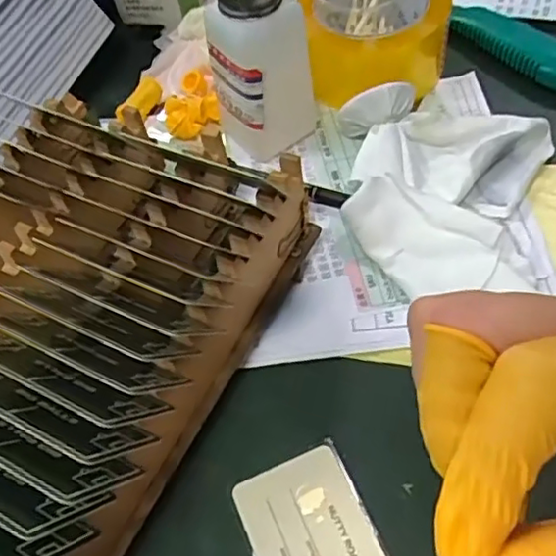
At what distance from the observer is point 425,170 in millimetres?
414

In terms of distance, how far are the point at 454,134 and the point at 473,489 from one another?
12.37 inches

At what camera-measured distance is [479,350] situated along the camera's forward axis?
159 millimetres

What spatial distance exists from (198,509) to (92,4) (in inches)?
14.65

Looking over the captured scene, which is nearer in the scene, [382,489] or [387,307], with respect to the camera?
[382,489]

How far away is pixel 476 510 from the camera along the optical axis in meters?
0.145

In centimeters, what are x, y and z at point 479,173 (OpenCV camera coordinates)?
(12.3, -6.5, 39.5)

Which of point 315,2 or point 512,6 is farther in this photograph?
point 512,6

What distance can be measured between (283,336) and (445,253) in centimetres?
10.5

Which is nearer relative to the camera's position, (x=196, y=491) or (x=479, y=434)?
(x=479, y=434)

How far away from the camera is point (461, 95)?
1.473 feet

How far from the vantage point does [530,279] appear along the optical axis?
1.205 feet

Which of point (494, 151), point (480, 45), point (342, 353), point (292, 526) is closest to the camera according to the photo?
point (292, 526)

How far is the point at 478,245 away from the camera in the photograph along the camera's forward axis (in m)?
0.371

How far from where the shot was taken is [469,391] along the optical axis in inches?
6.26

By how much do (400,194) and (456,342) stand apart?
9.07 inches

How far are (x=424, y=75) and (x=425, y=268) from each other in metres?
0.192

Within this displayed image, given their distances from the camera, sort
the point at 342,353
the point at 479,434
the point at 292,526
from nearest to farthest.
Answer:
the point at 479,434, the point at 292,526, the point at 342,353

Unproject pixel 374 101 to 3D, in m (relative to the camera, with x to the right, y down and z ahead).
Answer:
(0.061, -0.112, 0.404)

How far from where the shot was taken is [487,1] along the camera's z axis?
515 mm

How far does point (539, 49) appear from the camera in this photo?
44.3cm

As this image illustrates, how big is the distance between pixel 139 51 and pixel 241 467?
355 mm

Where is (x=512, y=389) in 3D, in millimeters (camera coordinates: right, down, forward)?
(52, 25, 147)
